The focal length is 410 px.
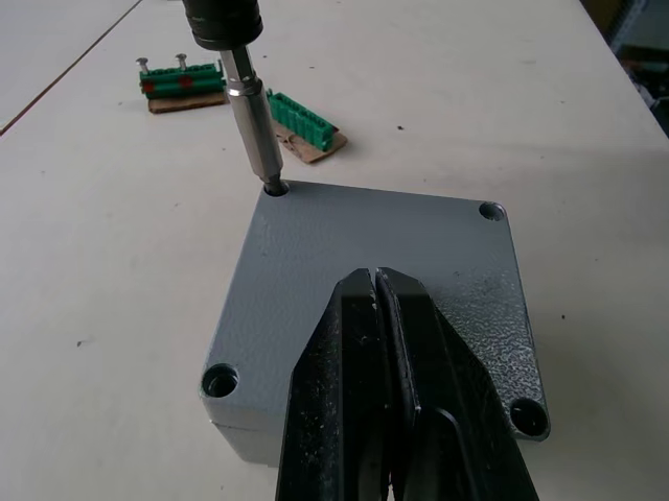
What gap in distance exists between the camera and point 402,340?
0.230 feet

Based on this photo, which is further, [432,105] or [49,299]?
[432,105]

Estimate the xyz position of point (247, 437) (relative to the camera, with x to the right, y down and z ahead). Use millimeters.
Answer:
(-23, 49, 107)

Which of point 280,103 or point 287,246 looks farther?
point 280,103

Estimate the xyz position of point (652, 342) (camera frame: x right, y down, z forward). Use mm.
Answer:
(129, 38, 165)

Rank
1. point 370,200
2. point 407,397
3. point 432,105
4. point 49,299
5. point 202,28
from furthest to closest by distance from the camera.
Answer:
point 432,105, point 49,299, point 370,200, point 202,28, point 407,397

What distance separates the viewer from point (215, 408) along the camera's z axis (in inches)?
3.62

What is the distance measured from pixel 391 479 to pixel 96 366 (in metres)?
0.12

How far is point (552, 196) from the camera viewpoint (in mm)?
216

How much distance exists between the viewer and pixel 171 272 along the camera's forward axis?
0.573 feet

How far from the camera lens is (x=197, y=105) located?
9.79 inches

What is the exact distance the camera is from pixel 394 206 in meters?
0.12

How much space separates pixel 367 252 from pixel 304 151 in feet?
0.41

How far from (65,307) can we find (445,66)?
0.28m

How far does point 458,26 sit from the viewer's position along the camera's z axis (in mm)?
337

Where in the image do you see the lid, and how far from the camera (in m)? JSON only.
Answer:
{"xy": [361, 235], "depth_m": 0.117}

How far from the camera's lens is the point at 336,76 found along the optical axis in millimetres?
279

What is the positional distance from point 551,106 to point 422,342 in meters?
0.26
